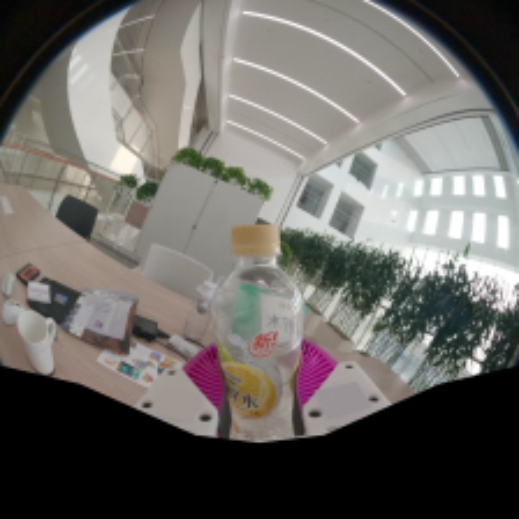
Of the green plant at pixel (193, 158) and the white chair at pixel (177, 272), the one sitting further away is the green plant.
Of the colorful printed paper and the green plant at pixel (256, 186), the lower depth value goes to the colorful printed paper.
